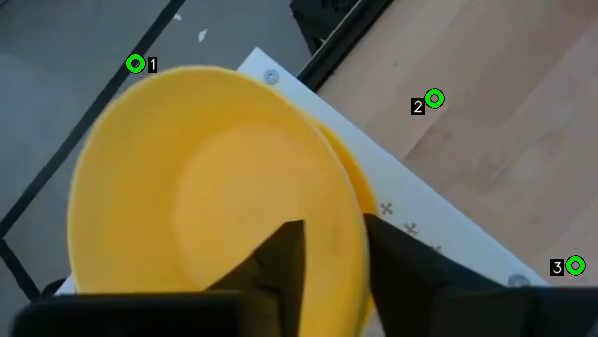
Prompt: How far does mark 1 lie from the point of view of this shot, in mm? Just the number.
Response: 1425

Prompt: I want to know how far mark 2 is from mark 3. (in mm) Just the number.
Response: 184

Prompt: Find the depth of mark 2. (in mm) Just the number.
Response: 290

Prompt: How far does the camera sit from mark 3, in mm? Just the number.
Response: 251

